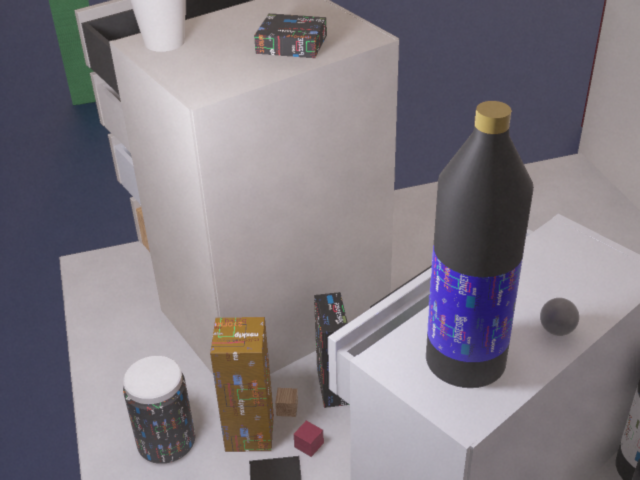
* **measured distance the cube near (286, 402) to the box near (290, 35):** 54 cm
* **measured distance the spot at pixel (313, 314) to the jar near (159, 409):** 31 cm
* **measured distance the spot at pixel (3, 316) to the spot at pixel (364, 9):** 247 cm
